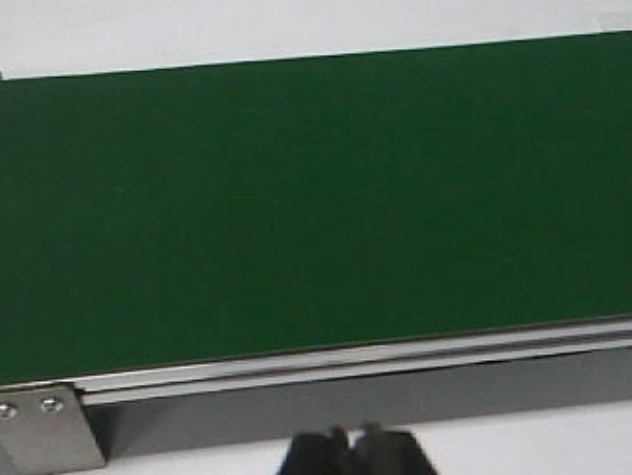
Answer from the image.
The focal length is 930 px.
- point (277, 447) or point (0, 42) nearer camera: Point (277, 447).
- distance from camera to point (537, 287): 34.2 cm.
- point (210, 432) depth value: 38.7 cm.
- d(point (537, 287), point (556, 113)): 9.0 cm.
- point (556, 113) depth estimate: 39.5 cm.
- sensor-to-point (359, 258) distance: 35.2 cm.
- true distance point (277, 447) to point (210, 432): 2.9 cm.
